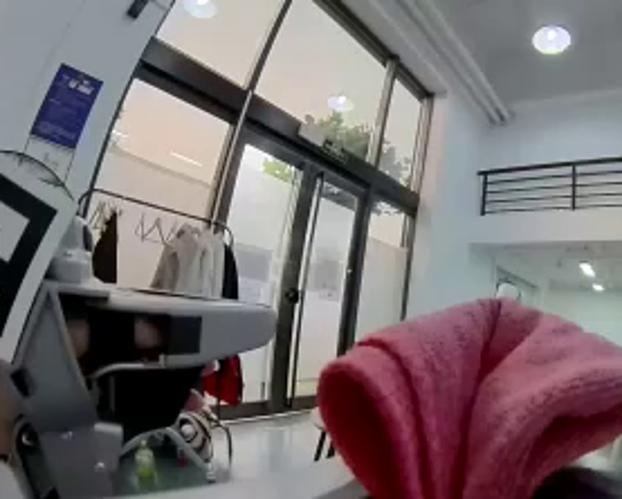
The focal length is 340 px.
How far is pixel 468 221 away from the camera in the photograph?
4.581 m

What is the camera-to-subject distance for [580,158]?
3.559 meters

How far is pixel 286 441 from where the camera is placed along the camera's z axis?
2.599 metres

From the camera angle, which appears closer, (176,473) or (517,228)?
(176,473)

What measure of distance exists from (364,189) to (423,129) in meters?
1.549

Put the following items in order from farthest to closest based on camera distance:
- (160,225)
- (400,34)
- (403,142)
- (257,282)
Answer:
(403,142) → (400,34) → (257,282) → (160,225)

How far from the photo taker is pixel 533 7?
3.383 metres

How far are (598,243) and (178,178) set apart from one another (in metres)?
4.660

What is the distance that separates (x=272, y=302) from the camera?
325.0 cm

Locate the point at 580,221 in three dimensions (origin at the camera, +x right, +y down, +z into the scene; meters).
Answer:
(3.367, -0.438, 3.405)

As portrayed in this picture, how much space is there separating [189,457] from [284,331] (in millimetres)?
1674

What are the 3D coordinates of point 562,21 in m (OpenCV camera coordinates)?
(3.046, -3.324, 3.315)

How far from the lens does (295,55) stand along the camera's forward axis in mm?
3406

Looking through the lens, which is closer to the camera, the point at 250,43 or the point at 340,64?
the point at 250,43

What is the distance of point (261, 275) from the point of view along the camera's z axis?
320.5cm

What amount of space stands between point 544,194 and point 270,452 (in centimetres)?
448.5

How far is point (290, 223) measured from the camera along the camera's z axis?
339.7cm

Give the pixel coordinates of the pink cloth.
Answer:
(479, 407)
